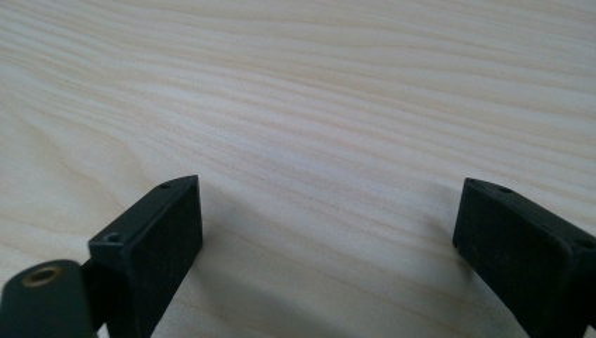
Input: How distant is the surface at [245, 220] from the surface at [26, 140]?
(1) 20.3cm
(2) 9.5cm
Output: (2)
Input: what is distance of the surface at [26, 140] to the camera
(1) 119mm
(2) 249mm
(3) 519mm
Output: (1)
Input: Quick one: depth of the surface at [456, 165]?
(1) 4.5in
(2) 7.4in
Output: (1)
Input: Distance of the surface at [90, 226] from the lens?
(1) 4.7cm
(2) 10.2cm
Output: (2)
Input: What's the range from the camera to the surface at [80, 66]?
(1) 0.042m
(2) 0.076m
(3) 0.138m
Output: (3)
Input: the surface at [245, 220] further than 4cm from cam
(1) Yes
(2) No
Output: (1)
